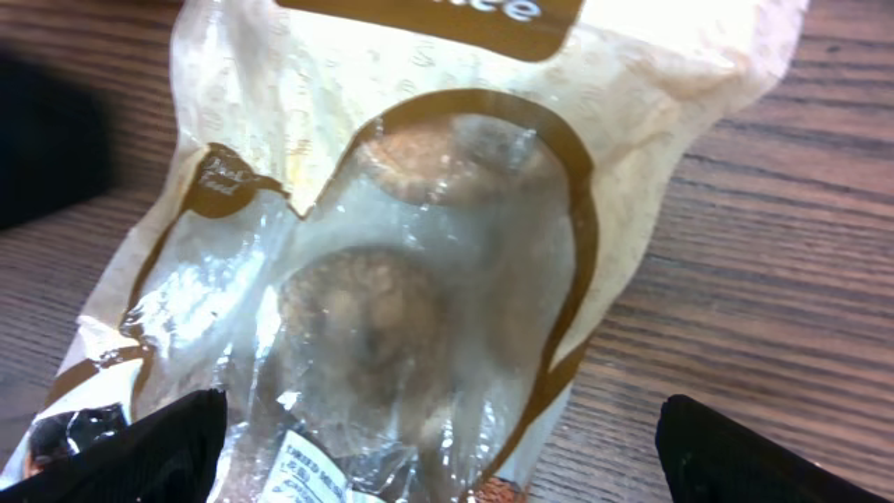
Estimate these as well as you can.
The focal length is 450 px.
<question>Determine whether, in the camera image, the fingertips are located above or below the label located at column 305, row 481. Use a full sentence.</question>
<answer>In the camera image, the fingertips are above the label located at column 305, row 481.</answer>
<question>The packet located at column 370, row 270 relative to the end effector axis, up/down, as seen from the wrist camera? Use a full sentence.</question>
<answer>In the gripper frame, the packet located at column 370, row 270's up/down displacement from the approach line is 17 mm up.</answer>
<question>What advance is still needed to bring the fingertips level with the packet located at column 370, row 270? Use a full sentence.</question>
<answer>Projected onto the approach axis, the distance from the fingertips to the packet located at column 370, row 270 comes to 34 mm.</answer>
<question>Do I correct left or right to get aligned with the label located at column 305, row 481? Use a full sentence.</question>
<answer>Compared with the jaws, the label located at column 305, row 481 is off to the left.</answer>
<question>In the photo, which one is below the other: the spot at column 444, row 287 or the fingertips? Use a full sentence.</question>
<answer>In the photo, the fingertips are below the spot at column 444, row 287.</answer>
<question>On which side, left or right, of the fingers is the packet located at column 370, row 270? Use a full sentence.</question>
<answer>To line up with the packet located at column 370, row 270, the gripper must shift left.</answer>
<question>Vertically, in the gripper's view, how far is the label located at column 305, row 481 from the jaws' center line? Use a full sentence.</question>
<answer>The tool-frame vertical offset from the gripper line to the label located at column 305, row 481 comes out to 36 mm down.</answer>
